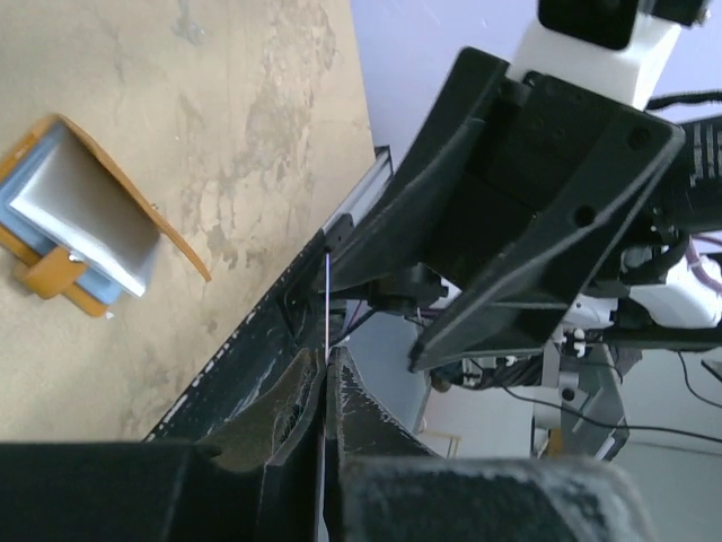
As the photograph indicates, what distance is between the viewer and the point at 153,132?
348 mm

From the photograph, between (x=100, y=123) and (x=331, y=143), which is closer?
(x=100, y=123)

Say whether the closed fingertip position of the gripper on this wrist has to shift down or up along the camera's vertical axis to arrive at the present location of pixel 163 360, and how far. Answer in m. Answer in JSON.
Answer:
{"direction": "down", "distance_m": 0.042}

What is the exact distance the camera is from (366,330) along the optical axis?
701mm

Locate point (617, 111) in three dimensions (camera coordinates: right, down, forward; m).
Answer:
(0.094, -0.059, 0.179)

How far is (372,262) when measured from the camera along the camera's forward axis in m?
0.202

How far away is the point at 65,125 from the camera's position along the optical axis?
275mm

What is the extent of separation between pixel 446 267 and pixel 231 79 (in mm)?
299

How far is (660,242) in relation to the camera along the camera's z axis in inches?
11.11

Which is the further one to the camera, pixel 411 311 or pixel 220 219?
pixel 411 311

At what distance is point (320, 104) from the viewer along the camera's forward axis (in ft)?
1.936

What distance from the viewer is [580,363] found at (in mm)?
891

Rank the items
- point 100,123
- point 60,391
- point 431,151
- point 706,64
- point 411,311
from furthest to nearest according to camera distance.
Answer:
point 706,64, point 411,311, point 100,123, point 60,391, point 431,151

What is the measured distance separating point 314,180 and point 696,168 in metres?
0.419

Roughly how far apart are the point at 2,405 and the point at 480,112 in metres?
0.286

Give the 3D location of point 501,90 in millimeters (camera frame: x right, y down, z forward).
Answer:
(60, -76, 207)

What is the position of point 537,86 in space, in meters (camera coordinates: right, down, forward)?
(0.073, -0.076, 0.200)

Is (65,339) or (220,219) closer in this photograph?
(65,339)

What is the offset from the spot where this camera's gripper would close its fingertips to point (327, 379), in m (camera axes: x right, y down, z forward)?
(0.003, -0.001, -0.036)

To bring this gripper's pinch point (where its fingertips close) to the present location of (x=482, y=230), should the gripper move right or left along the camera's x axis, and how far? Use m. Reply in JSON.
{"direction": "right", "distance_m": 0.066}

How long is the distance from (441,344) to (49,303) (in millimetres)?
240

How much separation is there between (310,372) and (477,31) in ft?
2.136

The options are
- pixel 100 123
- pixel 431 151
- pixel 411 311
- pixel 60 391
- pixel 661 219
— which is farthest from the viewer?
pixel 411 311

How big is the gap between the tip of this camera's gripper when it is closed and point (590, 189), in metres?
0.111

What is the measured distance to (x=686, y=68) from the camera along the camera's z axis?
0.591 meters

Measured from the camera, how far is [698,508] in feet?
7.976

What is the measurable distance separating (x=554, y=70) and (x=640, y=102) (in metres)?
0.036
